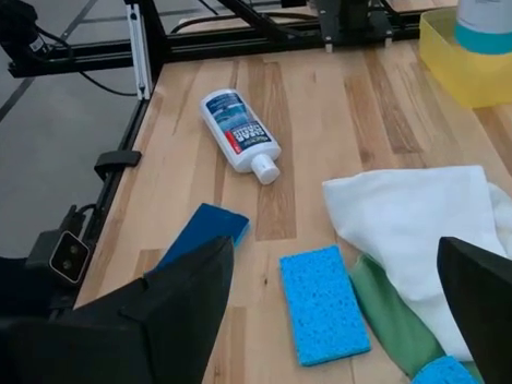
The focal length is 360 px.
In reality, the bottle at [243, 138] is 6.3 cm wide.
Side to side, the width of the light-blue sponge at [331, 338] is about 6.1 cm.
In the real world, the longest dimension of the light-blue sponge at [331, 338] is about 10.2 cm.
